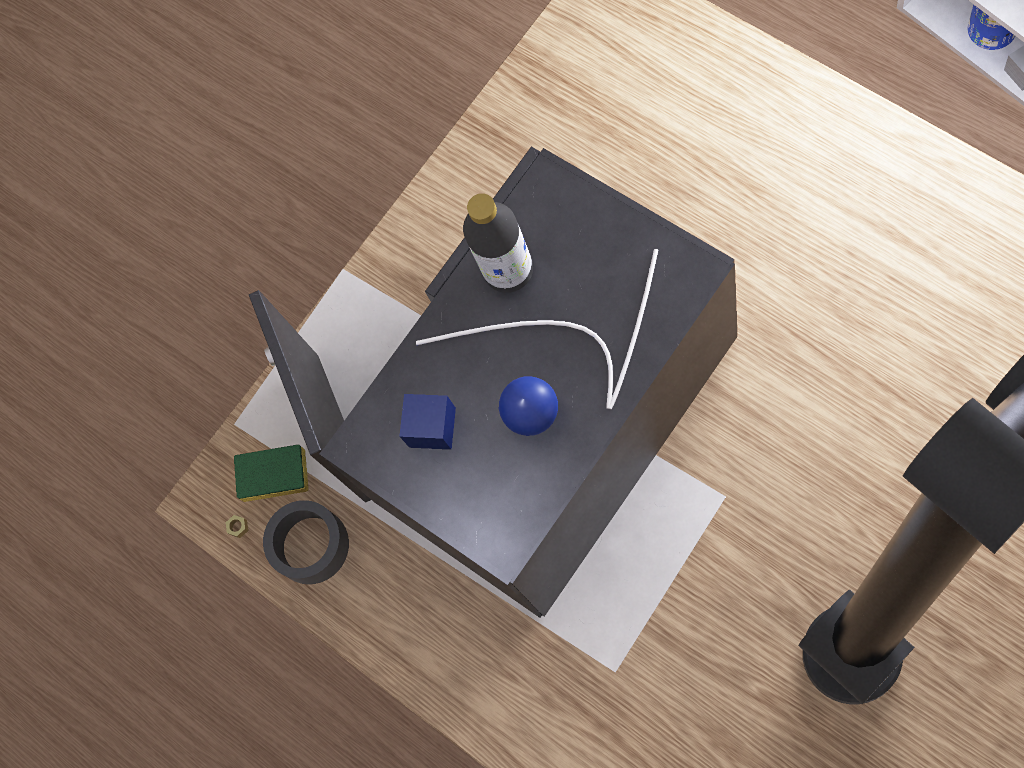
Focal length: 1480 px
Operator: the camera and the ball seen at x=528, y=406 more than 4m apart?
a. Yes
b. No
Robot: b
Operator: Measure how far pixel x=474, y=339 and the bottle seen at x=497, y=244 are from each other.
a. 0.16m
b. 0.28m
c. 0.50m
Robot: a
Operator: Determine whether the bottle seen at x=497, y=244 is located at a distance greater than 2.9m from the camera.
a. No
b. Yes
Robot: a
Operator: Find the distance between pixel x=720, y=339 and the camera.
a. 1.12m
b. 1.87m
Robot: b
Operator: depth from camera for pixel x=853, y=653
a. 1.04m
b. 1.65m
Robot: b
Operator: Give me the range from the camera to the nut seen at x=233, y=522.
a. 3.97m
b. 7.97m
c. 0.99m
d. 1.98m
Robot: d
